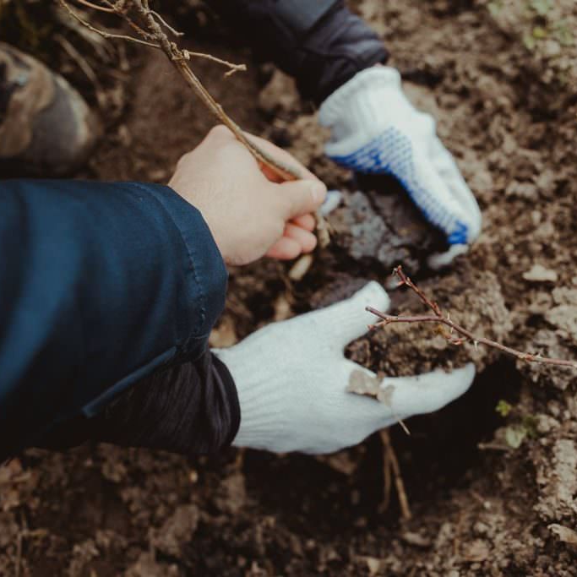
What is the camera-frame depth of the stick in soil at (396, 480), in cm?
84.0
